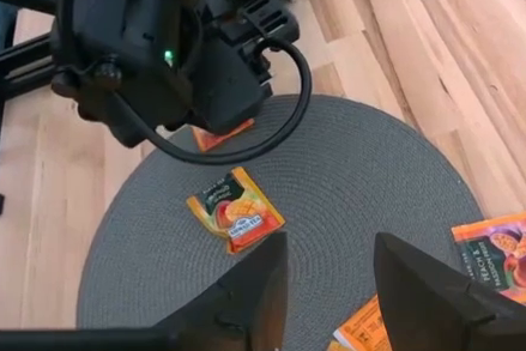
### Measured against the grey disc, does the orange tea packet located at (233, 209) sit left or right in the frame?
left

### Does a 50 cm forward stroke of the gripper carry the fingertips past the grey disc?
yep

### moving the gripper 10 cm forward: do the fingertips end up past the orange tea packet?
nope

